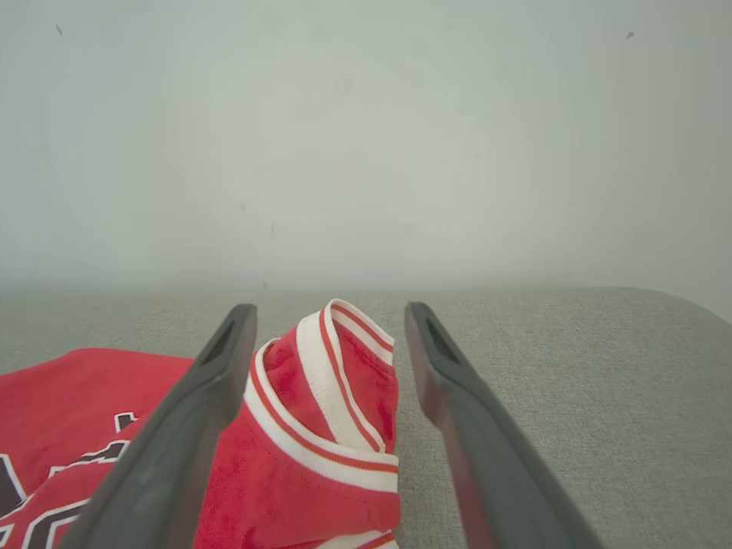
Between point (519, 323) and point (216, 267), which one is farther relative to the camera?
point (216, 267)

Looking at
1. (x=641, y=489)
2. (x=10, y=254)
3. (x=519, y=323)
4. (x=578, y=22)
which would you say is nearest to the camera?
(x=641, y=489)

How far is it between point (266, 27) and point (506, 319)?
0.33 metres

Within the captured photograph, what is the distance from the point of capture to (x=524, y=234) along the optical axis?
486mm

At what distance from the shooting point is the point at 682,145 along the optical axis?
417 millimetres

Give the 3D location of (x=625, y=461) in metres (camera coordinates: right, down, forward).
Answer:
(0.152, 0.110, 0.223)

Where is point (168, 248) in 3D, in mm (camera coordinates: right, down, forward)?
(-258, -33, 470)

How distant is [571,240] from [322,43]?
0.38m

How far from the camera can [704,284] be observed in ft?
1.77

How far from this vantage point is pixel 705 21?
1.114ft

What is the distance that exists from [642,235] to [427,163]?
0.31 m

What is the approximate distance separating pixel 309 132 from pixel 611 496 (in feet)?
1.25

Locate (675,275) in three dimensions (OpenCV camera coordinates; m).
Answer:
(0.430, 0.002, 0.535)

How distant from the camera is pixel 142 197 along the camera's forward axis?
1.395 ft

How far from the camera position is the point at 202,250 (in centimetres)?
47.5

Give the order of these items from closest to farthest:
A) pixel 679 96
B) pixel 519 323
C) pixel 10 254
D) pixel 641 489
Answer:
pixel 641 489 < pixel 519 323 < pixel 679 96 < pixel 10 254

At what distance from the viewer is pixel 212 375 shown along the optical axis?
0.258 ft

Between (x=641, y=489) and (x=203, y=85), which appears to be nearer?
(x=641, y=489)

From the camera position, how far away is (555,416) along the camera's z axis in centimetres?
24.1

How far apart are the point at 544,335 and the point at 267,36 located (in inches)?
14.00

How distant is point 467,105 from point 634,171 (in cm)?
21.8

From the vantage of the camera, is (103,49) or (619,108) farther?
(619,108)

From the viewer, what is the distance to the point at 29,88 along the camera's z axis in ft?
1.12
